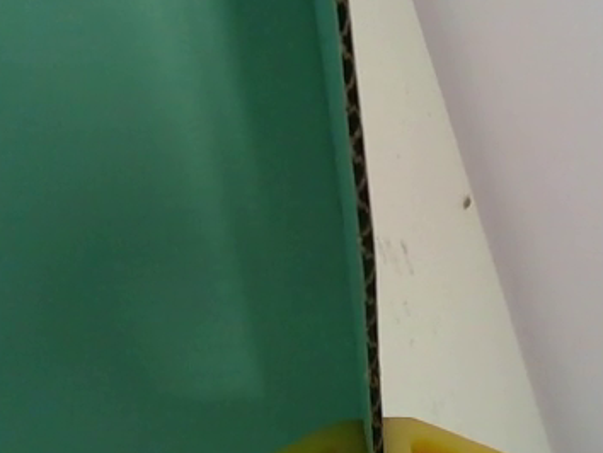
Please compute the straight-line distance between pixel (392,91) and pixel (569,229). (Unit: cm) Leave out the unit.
15.7
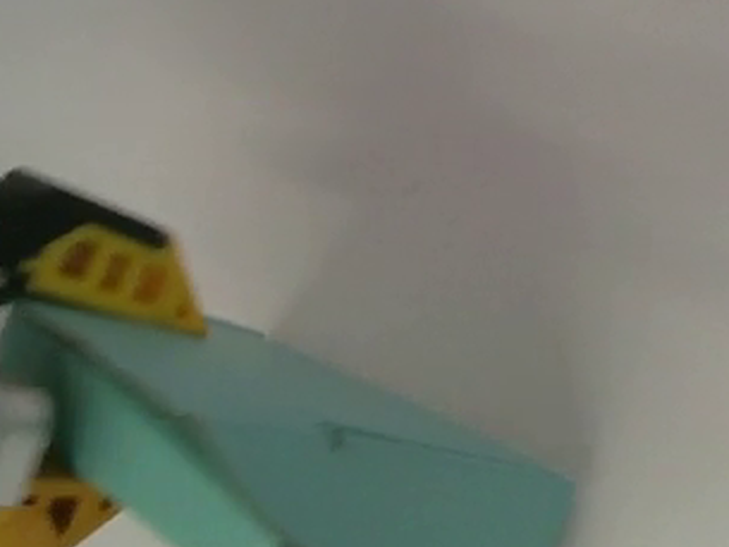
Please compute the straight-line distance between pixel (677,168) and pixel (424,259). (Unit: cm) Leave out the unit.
9.9
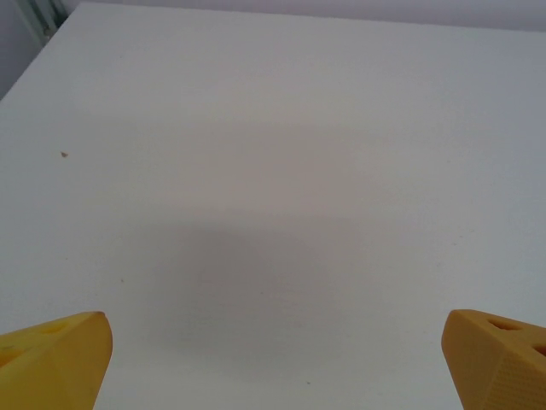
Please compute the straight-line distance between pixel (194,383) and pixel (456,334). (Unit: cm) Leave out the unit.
15.3
